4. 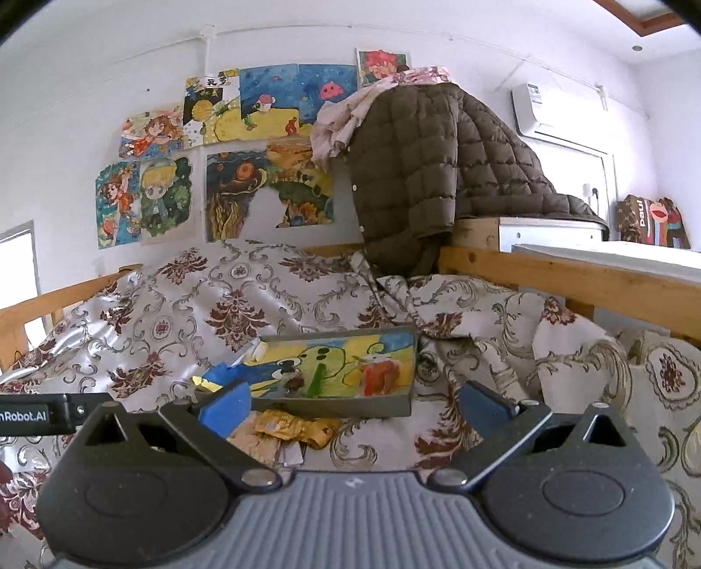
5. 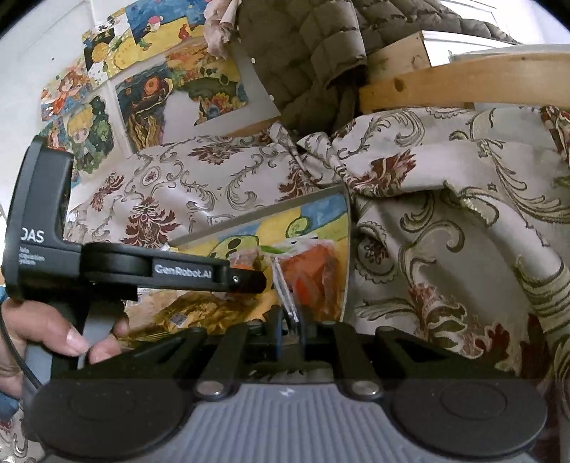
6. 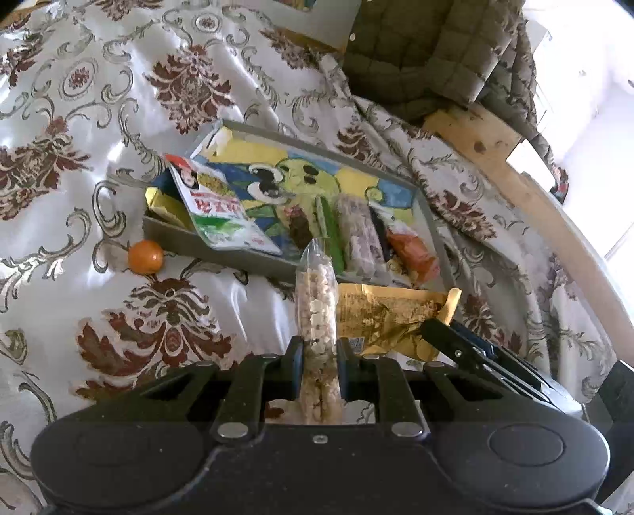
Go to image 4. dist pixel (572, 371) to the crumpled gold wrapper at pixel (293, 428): 13.3 in
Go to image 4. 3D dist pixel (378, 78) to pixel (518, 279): 47.5 in
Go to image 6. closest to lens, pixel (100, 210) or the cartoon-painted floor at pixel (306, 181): pixel (100, 210)
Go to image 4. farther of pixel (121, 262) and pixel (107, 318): pixel (121, 262)
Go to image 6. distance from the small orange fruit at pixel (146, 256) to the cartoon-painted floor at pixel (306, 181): 10.4 in
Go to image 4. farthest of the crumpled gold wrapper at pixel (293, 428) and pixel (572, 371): the crumpled gold wrapper at pixel (293, 428)
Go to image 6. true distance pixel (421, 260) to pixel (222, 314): 9.3 in
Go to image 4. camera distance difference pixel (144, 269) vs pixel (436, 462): 27.2 in
